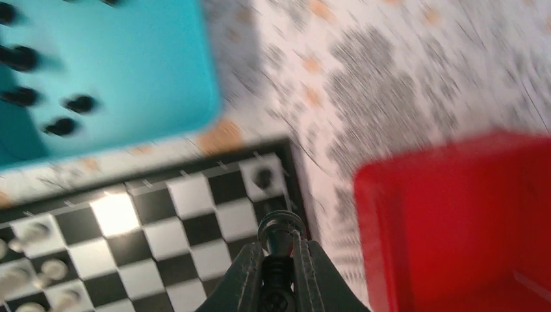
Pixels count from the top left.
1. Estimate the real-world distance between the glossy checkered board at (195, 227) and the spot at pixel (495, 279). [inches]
13.6 inches
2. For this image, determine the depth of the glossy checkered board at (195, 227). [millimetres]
246 millimetres
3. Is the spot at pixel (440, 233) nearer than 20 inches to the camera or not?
yes
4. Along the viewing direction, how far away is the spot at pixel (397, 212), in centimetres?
28.6 centimetres
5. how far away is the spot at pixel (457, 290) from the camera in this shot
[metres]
0.319 metres
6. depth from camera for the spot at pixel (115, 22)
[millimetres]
217 millimetres
